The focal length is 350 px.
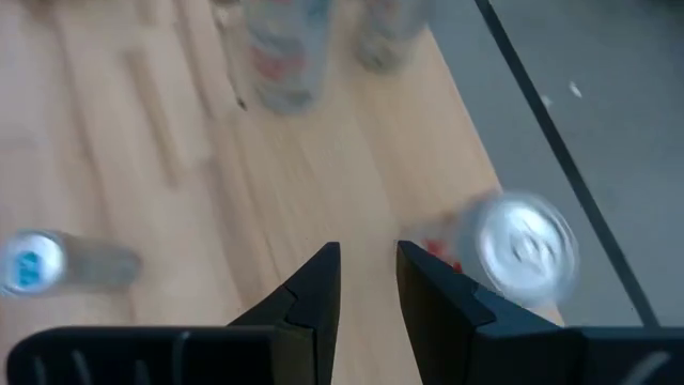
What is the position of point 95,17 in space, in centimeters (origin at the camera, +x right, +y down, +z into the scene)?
(-32.5, -23.7, 45.9)

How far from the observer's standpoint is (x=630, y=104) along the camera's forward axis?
5.316ft

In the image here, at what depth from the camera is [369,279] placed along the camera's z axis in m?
0.282

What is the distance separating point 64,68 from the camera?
437 mm

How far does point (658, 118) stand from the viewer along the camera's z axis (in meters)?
1.623

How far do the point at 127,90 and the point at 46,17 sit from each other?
0.147m

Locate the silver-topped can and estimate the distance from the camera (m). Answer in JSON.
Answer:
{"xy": [521, 248], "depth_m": 0.174}

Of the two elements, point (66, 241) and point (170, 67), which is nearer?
point (66, 241)

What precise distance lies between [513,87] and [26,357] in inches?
70.40

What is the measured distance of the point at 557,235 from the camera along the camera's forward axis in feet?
0.587

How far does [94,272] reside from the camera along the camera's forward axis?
307 millimetres

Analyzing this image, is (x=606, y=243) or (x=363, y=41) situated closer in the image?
(x=363, y=41)

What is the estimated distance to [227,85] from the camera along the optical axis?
18.22 inches

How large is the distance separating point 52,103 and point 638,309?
6.223 feet

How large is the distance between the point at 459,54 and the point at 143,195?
151.5cm

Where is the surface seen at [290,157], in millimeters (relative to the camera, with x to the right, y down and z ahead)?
(-42, -32, 297)

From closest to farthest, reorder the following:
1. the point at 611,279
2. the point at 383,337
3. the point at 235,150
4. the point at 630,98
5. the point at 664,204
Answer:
the point at 383,337
the point at 235,150
the point at 611,279
the point at 664,204
the point at 630,98

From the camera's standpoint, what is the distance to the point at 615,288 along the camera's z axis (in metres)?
1.376
